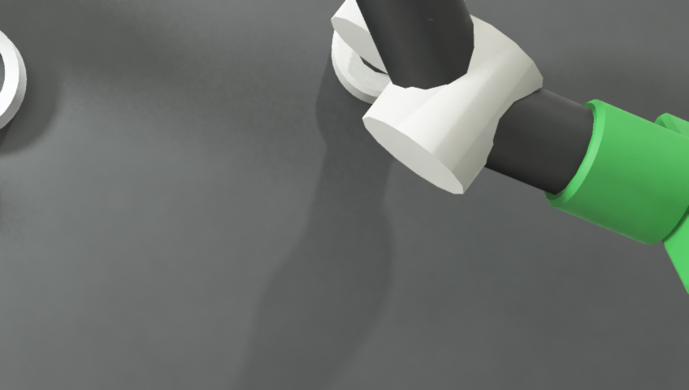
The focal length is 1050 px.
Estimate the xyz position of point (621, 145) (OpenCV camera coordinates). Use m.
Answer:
(0.143, -0.026, 0.540)

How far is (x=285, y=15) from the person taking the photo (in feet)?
2.82

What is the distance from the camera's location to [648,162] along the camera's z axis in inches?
21.31

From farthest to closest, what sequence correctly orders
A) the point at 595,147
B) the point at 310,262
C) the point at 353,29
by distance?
the point at 310,262, the point at 353,29, the point at 595,147

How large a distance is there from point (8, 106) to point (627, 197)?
0.50 metres

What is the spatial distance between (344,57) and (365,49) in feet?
0.27

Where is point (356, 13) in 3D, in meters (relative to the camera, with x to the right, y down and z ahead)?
(0.008, -0.123, 0.707)

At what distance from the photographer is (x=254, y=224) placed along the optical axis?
2.738ft

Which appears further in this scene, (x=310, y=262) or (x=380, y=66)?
(x=310, y=262)

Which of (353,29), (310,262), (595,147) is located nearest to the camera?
(595,147)

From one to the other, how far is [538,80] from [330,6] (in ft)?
1.15

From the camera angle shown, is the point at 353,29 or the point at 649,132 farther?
the point at 353,29

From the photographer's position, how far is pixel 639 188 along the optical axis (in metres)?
0.54

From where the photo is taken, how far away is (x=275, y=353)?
82.2 cm

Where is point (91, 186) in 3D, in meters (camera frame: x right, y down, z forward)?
(-0.201, -0.007, 0.832)

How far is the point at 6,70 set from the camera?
0.82 meters

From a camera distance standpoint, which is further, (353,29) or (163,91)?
(163,91)

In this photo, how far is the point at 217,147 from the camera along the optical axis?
0.84 metres

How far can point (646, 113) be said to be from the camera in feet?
2.83

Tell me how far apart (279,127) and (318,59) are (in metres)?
0.07

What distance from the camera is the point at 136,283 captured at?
2.703 feet

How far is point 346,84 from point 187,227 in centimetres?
17.0

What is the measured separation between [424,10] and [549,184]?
4.63 inches
